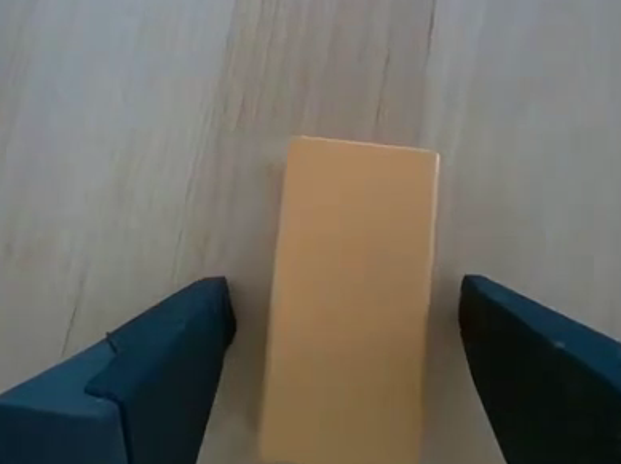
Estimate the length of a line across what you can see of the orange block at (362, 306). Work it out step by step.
True size ≈ 2.8 cm
Edges: (271, 299), (428, 312)
Size in the image = √((428 - 271)² + (312 - 299)²) = 158 px
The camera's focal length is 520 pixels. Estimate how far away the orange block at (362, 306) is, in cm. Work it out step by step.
Distance = focal length · true size / size in the image = 520 · 2.8 / 158 = 9.2 cm
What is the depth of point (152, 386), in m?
0.071
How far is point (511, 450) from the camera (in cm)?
8.7
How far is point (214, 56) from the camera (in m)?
0.117
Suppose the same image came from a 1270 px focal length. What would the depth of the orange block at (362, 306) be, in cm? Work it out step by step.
Distance = focal length · true size / size in the image = 1270 · 2.8 / 158 = 22.5 cm
